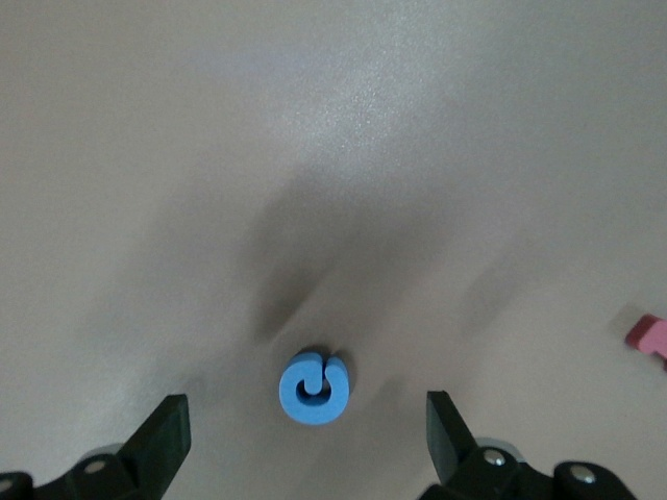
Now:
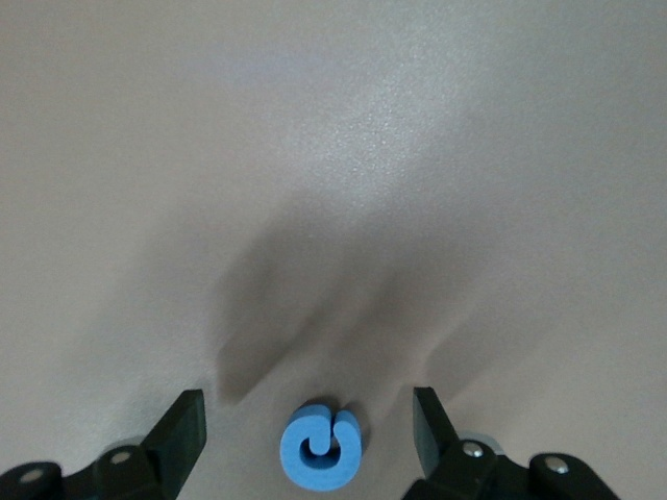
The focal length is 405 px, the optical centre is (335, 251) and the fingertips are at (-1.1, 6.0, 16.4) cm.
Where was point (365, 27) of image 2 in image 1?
[351, 17]
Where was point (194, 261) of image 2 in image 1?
[200, 228]
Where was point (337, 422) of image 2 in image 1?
[328, 366]
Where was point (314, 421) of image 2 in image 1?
[308, 365]
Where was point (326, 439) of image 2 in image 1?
[318, 380]
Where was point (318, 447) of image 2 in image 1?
[312, 387]
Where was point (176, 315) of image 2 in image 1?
[186, 277]
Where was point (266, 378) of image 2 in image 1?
[266, 330]
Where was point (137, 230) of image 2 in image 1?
[147, 201]
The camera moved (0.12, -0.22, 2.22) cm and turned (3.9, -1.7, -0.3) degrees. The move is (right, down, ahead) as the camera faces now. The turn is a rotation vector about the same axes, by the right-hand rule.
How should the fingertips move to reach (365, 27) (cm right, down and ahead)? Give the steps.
Match in image 1: (351, 17)
Lens distortion: small
Without the rotation = (351, 17) rotated by (-3.9, 1.7, 0.3) degrees = (363, 52)
Parallax in y = 52 - 27 = 25 px
Pixels from centre = 52 - 251 = -199 px
Depth = (focal length * move down - pixels from centre * move ahead) / parallax = (405 * (-0.22) - (-199) * 2.22) / 25 = (-89.1 - (-441.78)) / 25 = 352.68 / 25 = 14.1 cm
Right of the camera = (x - centre x) * depth / focal length = (365 - 335) * 14.1 / 405 = 1.0 cm
Down from the camera = (y - centre y) * depth / focal length = (27 - 251) * 14.1 / 405 = -7.8 cm
From the fingertips = (right, down, depth) - fingertips = (1.0, -7.8, 14.1) - (-1.1, 6.0, 16.4) = (2.1, -13.8, -2.3) cm
Is that point where the fingertips would close? no
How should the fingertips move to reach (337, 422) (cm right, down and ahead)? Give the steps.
Match in image 1: (328, 366)
Lens distortion: small
Without the rotation = (328, 366) rotated by (-3.9, 1.7, 0.3) degrees = (339, 396)
Parallax in y = 396 - 422 = -26 px
Pixels from centre = 396 - 251 = 145 px
Depth = (focal length * move down - pixels from centre * move ahead) / parallax = (405 * (-0.22) - 145 * 2.22) / (-26) = (-89.1 - 321.9) / (-26) = -411 / (-26) = 15.8 cm
Right of the camera = (x - centre x) * depth / focal length = (337 - 335) * 15.8 / 405 = 0.1 cm
Down from the camera = (y - centre y) * depth / focal length = (422 - 251) * 15.8 / 405 = 6.7 cm
From the fingertips = (right, down, depth) - fingertips = (0.1, 6.7, 15.8) - (-1.1, 6.0, 16.4) = (1.2, 0.7, -0.6) cm
Is that point where the fingertips would close? yes
